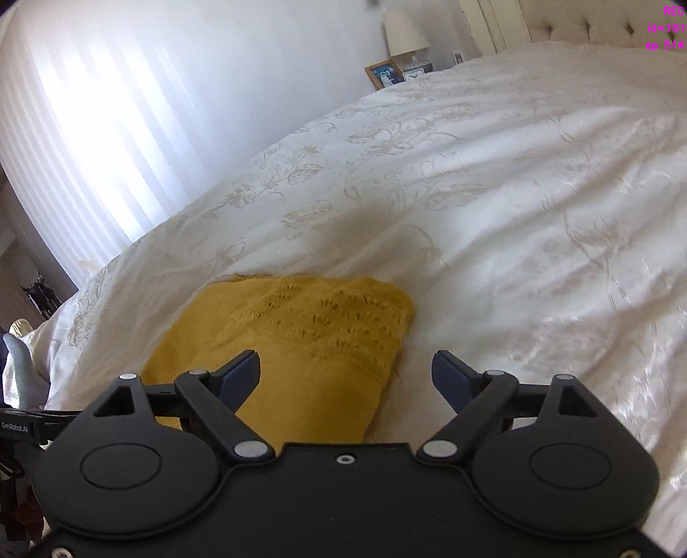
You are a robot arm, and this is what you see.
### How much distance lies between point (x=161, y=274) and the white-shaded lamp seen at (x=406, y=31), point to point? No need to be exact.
around 1437 mm

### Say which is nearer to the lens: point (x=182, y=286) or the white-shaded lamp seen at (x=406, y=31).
point (x=182, y=286)

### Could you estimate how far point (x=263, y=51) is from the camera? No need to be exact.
around 1100 mm

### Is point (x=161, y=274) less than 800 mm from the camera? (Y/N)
Y

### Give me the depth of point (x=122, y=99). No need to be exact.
around 896 mm

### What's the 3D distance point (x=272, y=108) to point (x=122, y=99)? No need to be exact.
around 674 mm

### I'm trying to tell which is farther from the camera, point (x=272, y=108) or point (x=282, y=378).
point (x=272, y=108)

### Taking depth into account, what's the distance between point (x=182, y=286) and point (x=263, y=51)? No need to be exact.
around 1252 mm

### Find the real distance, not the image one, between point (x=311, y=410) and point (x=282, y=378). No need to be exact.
around 32 mm

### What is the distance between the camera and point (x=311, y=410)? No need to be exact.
around 162 mm

